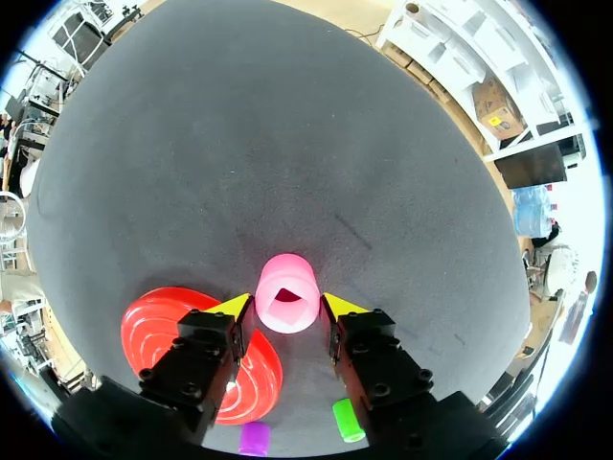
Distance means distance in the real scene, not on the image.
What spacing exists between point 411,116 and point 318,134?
9.5 cm

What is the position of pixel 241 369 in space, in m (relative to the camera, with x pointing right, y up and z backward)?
(-0.041, -0.112, -0.123)

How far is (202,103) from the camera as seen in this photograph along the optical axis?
142 mm

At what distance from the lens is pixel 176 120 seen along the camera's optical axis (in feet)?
0.47

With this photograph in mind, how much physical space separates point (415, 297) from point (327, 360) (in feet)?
0.32

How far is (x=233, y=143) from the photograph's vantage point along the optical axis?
0.14 metres

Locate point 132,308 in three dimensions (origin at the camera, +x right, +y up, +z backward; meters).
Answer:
(-0.142, -0.074, -0.124)

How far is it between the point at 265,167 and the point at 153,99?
0.15 metres

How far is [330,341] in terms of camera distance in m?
0.08

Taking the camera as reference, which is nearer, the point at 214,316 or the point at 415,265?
the point at 214,316

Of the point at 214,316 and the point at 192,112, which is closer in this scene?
the point at 214,316

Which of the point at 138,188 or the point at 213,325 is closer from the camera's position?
the point at 213,325

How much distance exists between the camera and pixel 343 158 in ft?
0.48

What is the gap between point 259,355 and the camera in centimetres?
13.0

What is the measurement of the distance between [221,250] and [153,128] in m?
0.14

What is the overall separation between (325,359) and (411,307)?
0.296 ft

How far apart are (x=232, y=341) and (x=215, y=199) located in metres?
0.11

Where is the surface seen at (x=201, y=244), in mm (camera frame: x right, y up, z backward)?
(-72, -16, -146)

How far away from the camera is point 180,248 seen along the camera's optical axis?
146 millimetres

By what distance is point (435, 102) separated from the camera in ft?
0.47

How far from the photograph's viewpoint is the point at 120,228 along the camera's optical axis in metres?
0.14
